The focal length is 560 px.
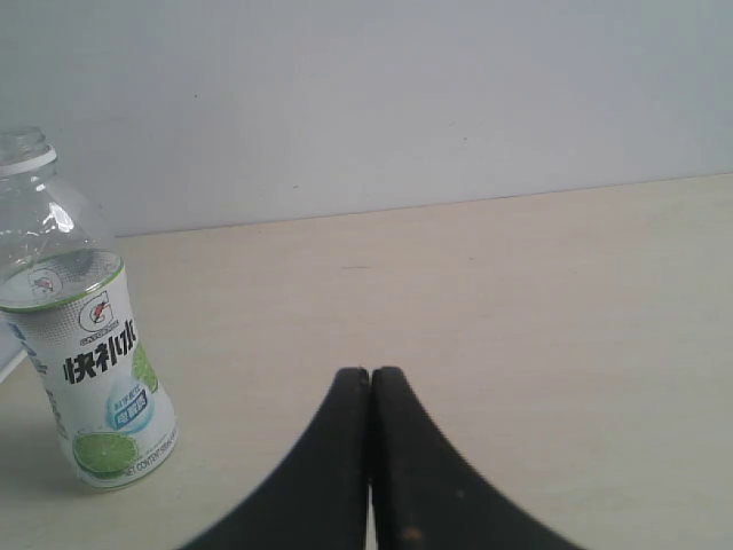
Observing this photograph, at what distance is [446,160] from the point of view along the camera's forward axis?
696 millimetres

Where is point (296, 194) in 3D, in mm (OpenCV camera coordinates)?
(-88, -74, 716)

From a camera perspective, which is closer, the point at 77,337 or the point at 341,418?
the point at 341,418

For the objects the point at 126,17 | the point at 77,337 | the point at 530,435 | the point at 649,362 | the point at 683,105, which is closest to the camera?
the point at 77,337

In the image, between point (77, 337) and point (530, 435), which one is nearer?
point (77, 337)

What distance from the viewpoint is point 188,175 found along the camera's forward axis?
2.301 ft

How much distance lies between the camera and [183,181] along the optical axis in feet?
2.31

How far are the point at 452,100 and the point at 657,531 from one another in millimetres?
481

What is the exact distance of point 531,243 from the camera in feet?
2.00

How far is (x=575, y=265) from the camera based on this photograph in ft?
1.85

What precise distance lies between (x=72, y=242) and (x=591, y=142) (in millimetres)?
589

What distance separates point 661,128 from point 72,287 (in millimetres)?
655

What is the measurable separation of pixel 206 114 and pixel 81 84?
0.14m

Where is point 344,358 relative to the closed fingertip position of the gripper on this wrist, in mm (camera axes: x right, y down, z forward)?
(-19, 54, 346)

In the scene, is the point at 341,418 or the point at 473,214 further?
the point at 473,214

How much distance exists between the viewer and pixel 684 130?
0.68 meters

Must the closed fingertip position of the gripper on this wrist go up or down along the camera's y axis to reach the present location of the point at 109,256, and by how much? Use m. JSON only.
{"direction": "up", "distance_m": 0.032}

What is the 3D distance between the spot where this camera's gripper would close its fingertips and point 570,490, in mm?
270

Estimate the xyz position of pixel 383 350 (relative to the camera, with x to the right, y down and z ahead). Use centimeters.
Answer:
(1.5, 8.1, 47.0)

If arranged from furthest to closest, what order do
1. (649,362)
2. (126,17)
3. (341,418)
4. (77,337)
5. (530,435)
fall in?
(126,17)
(649,362)
(530,435)
(77,337)
(341,418)

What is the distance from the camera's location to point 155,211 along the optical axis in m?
0.73

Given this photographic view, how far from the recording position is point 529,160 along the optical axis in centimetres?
69.9

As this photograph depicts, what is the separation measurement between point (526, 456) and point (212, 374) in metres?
0.25

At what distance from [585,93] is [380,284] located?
33.5cm

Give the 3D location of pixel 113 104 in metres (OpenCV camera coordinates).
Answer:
(-0.288, -0.169, 0.654)

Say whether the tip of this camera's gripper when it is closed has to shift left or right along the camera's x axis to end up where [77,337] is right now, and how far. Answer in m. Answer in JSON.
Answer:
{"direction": "left", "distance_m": 0.161}

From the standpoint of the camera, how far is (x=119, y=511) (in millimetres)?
355
